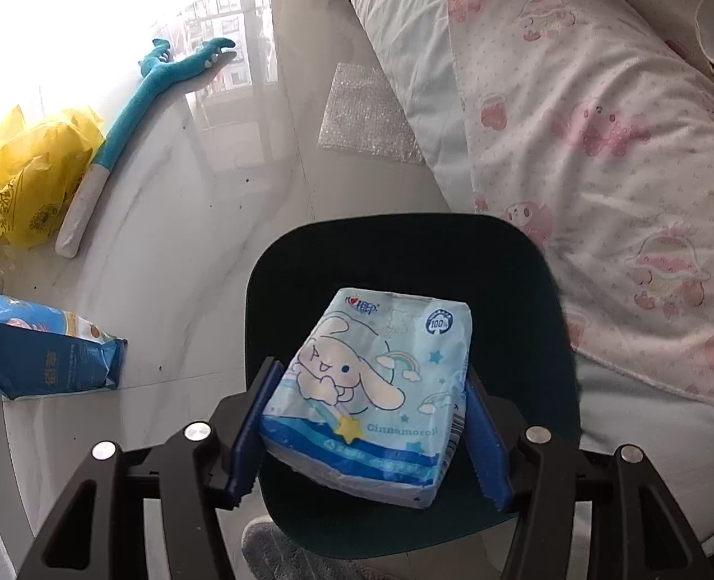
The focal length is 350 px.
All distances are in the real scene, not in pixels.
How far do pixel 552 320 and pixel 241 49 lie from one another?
2.977 ft

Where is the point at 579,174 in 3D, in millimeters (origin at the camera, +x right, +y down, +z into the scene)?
(150, -77, 188)

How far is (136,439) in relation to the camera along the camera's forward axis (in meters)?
0.41

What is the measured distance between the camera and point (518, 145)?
23.0 centimetres

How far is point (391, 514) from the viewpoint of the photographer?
18.0 centimetres

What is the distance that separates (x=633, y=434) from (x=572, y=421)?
0.182ft

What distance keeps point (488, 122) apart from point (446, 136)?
0.08 metres

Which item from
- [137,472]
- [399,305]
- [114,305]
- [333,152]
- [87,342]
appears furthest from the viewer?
[333,152]

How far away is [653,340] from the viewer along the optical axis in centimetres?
15.1

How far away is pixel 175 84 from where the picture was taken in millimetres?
631

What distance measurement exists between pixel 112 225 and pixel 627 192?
0.71 meters

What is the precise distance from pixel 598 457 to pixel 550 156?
21.2 centimetres

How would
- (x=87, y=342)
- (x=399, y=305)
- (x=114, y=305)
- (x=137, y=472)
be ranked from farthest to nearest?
(x=114, y=305) → (x=87, y=342) → (x=399, y=305) → (x=137, y=472)

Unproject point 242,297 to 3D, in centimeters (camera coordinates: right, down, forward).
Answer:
(-17.1, 1.2, 49.6)

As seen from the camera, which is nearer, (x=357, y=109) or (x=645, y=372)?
(x=645, y=372)

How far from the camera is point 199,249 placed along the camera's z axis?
513mm

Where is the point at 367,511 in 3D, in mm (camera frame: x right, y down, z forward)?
(5, 136, 180)

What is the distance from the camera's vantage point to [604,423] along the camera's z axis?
17.8cm

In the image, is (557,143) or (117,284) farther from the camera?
(117,284)

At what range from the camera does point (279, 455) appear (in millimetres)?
91

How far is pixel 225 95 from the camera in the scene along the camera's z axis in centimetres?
62.7

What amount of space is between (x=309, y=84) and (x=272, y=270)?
2.038ft
